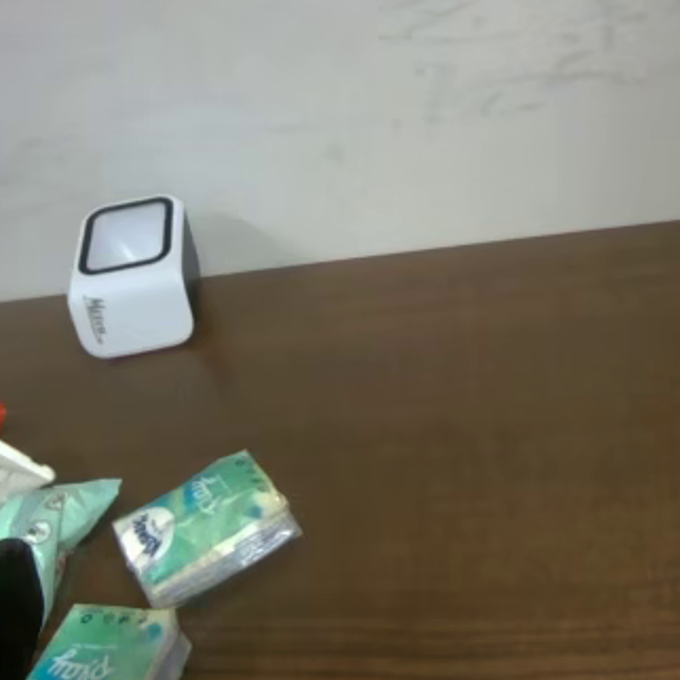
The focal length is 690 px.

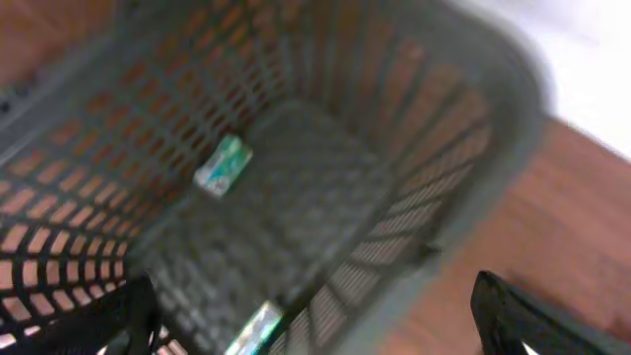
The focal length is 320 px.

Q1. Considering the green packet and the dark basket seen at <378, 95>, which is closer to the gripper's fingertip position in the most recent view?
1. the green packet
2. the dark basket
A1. 2. the dark basket

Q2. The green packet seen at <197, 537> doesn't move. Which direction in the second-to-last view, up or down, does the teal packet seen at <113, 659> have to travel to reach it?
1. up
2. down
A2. 1. up

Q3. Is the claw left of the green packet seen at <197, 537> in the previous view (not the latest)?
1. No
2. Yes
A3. 1. No

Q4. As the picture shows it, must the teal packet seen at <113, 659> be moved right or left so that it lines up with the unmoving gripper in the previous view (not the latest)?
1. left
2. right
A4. 2. right

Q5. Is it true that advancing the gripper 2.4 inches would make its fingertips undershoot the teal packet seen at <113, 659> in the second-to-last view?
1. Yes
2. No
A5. 1. Yes

